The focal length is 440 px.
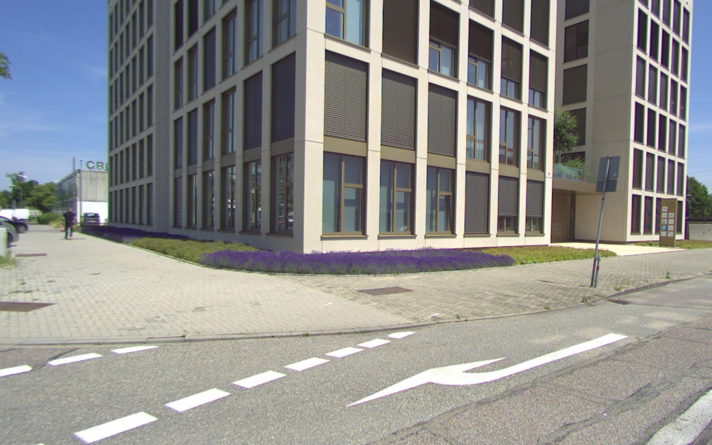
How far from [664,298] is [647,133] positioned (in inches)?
1202

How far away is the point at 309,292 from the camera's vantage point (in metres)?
9.49

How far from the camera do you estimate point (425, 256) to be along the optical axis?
15098 millimetres

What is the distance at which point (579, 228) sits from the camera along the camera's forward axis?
3599 cm

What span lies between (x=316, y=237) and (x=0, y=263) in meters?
9.53

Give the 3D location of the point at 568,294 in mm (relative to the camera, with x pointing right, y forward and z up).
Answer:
(5184, 10485, -1690)

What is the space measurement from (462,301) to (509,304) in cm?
100

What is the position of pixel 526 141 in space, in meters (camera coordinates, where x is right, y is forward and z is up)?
(9.40, 23.91, 4.32)

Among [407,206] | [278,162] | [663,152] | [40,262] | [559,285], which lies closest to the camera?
[559,285]

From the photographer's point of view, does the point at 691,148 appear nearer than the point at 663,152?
No

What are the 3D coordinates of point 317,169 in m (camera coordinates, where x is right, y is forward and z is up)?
(-1.36, 15.75, 1.82)

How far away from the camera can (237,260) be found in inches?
496

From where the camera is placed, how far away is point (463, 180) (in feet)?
67.7

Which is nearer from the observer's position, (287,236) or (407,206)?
(287,236)

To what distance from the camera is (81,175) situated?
2454 inches

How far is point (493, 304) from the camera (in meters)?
9.00

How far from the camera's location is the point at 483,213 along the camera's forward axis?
21939 mm

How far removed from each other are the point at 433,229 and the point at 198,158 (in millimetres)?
13332

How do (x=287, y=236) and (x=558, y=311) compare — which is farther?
(x=287, y=236)

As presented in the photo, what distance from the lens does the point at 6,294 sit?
28.5 ft

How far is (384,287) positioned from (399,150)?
8.95 metres

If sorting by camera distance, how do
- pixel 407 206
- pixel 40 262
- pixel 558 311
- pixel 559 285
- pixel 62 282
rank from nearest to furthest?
pixel 558 311 → pixel 62 282 → pixel 559 285 → pixel 40 262 → pixel 407 206

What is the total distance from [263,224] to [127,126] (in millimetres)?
29609
